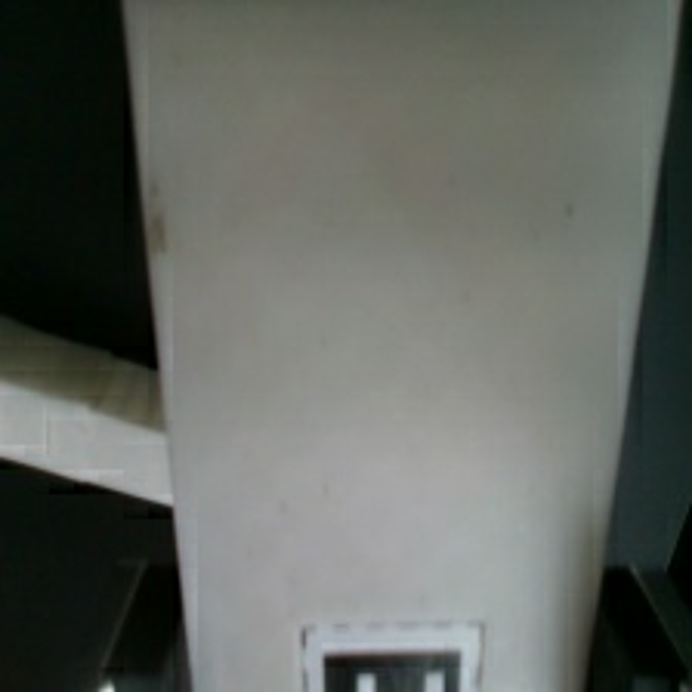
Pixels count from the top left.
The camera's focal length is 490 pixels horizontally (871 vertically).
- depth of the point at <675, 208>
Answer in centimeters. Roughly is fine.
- 24 centimeters, roughly.
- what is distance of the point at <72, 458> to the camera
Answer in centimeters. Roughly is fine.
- Somewhere near 21 centimeters.
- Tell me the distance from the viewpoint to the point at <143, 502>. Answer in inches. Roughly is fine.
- It's 10 inches away.
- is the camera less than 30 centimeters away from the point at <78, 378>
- Yep.
